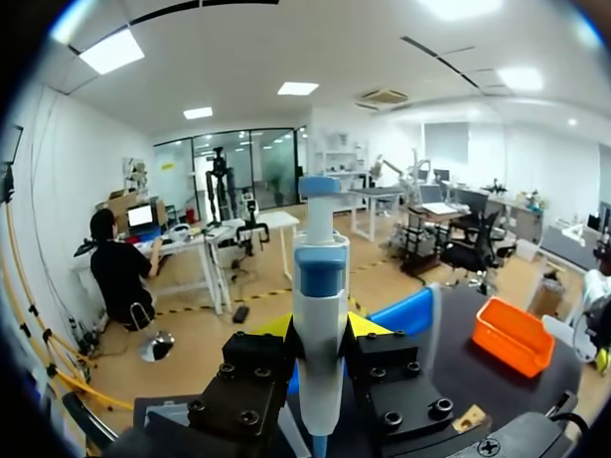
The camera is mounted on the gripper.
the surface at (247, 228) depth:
1.63 meters
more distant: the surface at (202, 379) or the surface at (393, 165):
the surface at (393, 165)
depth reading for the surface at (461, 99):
2.47 meters
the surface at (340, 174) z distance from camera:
4.63 meters
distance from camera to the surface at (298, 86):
2.96 meters
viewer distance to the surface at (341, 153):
4.58 meters
